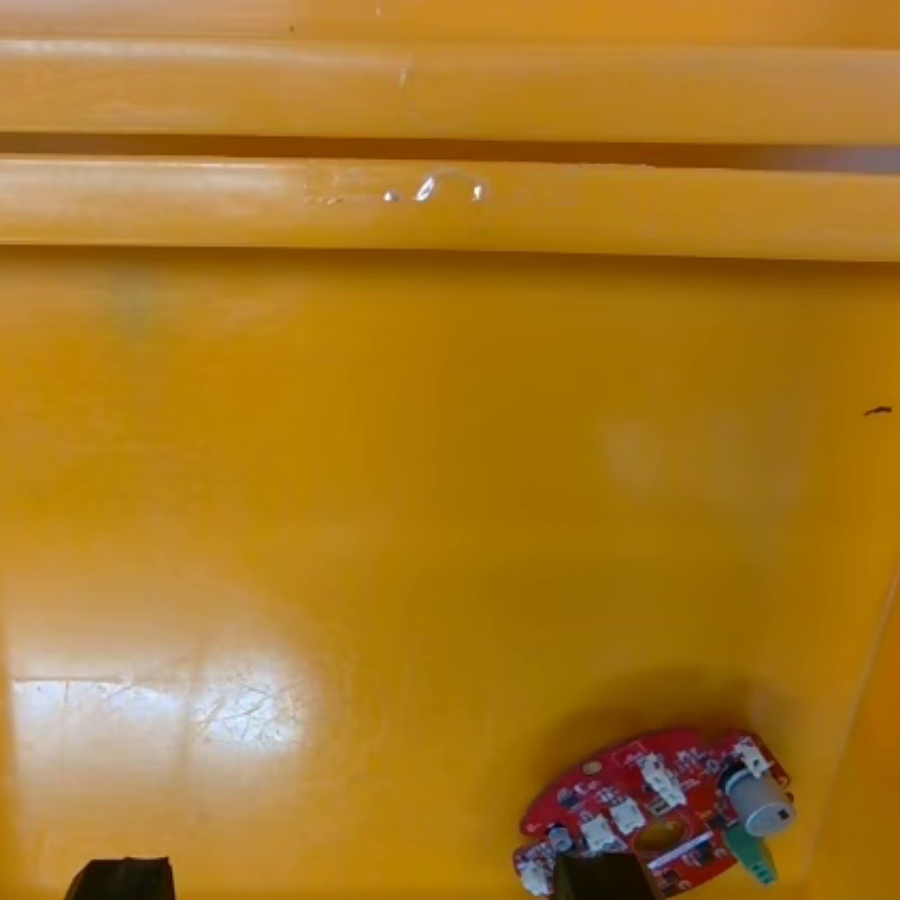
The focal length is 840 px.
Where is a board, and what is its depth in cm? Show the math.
Position in the image: (658, 811)
Edges: (523, 816), (793, 811)
Apparent size = √((793 - 523)² + (816 - 811)²) = 270 px
Real size ≈ 8.2 cm
Distance from the camera = focal length · real size / apparent size = 840 · 8.2 / 270 = 25.5 cm
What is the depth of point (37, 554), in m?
0.241
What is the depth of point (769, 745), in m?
0.277
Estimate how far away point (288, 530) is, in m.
0.240
